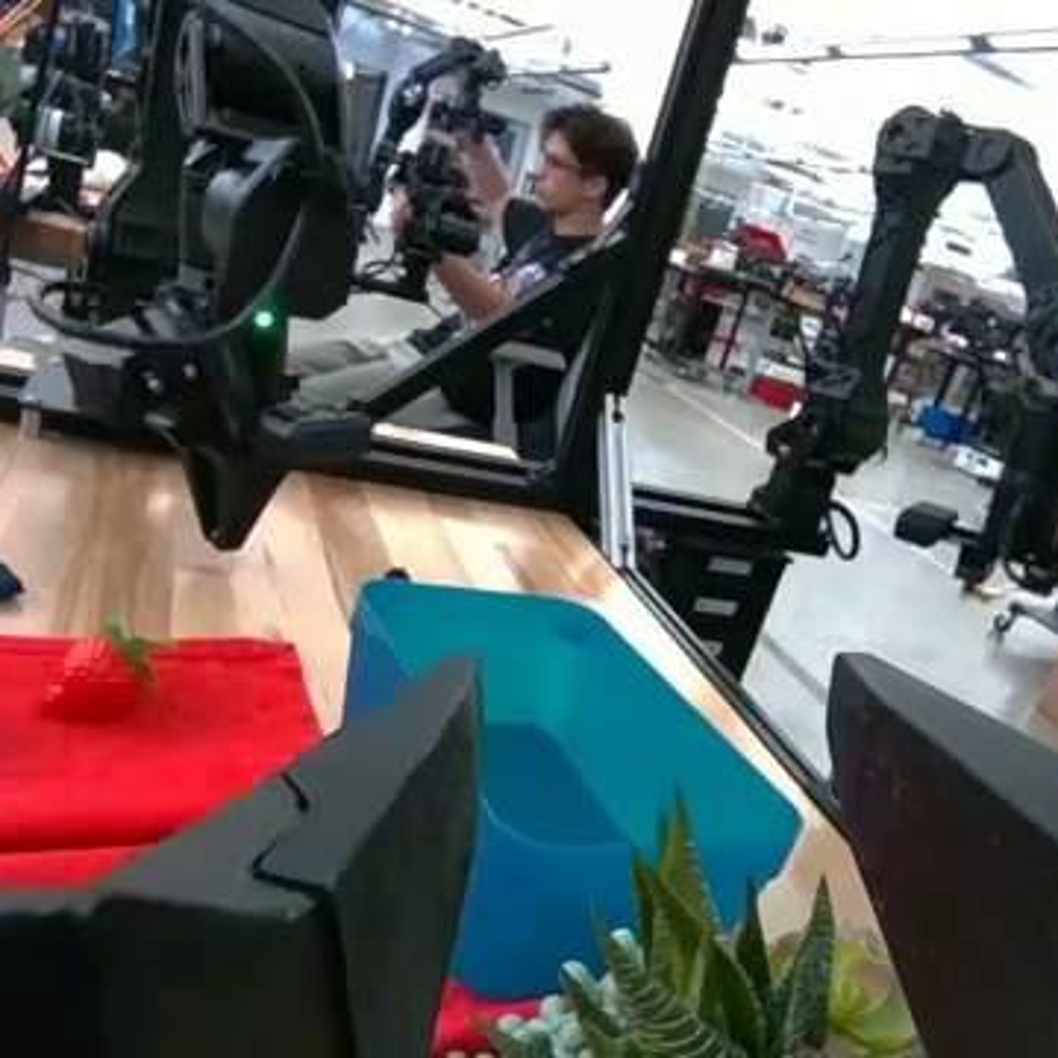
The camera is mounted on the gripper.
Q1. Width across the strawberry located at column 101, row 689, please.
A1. 3.6 centimeters.

